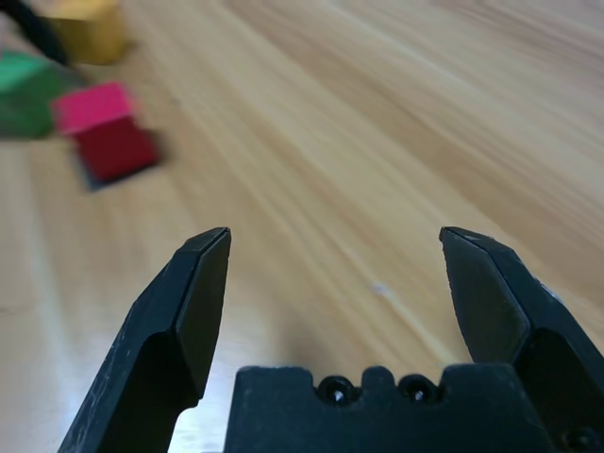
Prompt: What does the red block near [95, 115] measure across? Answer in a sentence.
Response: A grasp on the red block near [95, 115] requires a jaw opening of about 3.5 cm.

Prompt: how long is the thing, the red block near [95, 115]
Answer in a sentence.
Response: At full length, the red block near [95, 115] measures close to 5.4 cm.

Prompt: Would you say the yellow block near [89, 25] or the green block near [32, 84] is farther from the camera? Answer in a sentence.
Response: As for the yellow block near [89, 25] and the green block near [32, 84], the farther away is the yellow block.

